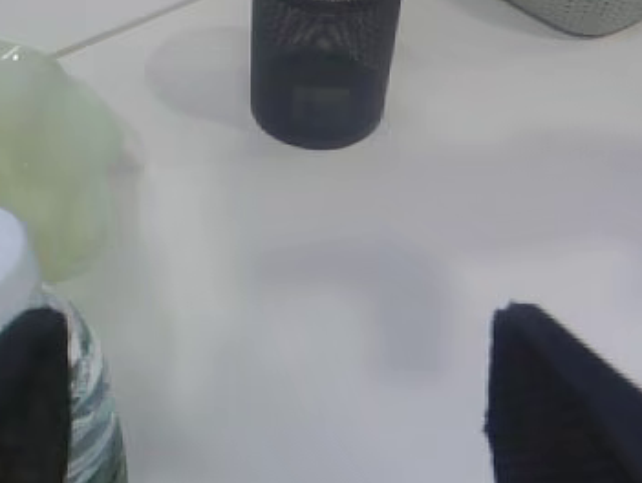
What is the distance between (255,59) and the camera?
0.48m

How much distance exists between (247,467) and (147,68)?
25.9 cm

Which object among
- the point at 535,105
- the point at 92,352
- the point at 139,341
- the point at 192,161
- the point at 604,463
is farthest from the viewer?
the point at 535,105

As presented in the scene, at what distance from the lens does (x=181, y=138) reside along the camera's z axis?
19.69 inches

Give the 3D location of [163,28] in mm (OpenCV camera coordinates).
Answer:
(-101, -136, 561)

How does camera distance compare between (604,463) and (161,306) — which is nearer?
(604,463)

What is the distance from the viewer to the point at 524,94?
1.786 ft

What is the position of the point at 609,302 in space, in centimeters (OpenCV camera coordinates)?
(13.8, 2.8, 45.1)

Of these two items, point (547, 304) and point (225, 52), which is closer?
point (547, 304)

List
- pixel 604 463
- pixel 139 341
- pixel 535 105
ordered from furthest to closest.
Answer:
1. pixel 535 105
2. pixel 139 341
3. pixel 604 463

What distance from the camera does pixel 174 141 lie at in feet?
1.64

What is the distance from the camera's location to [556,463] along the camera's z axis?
101mm

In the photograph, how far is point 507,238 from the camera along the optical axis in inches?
18.56

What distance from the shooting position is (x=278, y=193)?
0.48 meters

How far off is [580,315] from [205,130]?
220 millimetres

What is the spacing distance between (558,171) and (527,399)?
414 mm

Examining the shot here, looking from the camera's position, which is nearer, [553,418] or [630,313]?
[553,418]

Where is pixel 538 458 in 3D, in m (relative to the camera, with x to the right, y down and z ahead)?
(0.024, 0.024, 0.106)

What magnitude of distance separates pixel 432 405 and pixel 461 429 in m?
0.02

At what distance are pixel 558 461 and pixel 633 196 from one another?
0.42m

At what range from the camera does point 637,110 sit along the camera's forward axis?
0.54m

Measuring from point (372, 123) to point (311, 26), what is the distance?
3.49 inches

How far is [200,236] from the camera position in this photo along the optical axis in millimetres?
457
